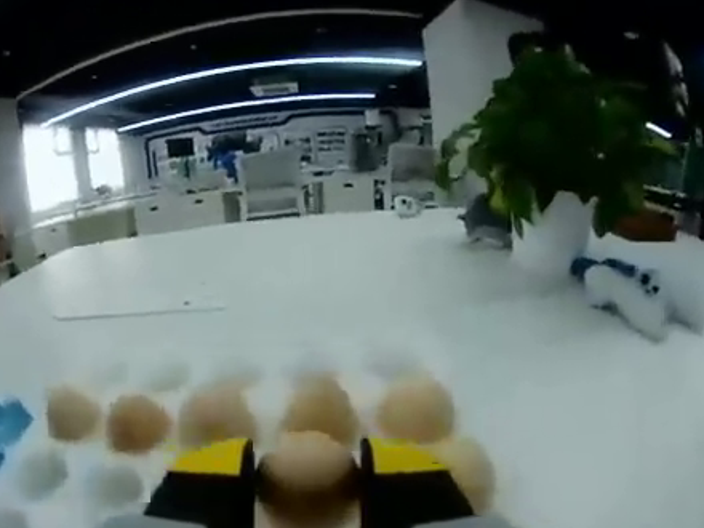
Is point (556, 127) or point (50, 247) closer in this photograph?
point (556, 127)

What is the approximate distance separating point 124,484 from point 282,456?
0.101m

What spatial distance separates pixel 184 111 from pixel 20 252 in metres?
4.246

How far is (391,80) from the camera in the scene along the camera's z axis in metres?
5.712

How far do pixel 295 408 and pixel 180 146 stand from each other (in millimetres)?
5905

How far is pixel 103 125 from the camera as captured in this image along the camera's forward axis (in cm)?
484.2

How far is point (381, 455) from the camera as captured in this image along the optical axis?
0.315ft

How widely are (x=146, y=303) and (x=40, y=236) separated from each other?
10.489 ft

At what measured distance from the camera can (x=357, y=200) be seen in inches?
101.30

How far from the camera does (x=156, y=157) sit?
18.292 ft

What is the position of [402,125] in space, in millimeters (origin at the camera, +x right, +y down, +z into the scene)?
(1048, -2726, 6208)

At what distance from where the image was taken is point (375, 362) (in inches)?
10.81

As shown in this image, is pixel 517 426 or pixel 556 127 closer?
pixel 517 426

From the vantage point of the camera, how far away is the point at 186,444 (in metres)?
0.141

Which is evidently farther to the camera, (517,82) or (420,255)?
(420,255)

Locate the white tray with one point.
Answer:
(48, 520)

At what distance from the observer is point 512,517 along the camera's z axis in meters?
0.124

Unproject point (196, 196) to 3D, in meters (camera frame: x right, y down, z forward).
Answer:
(-1.170, -0.535, 2.324)
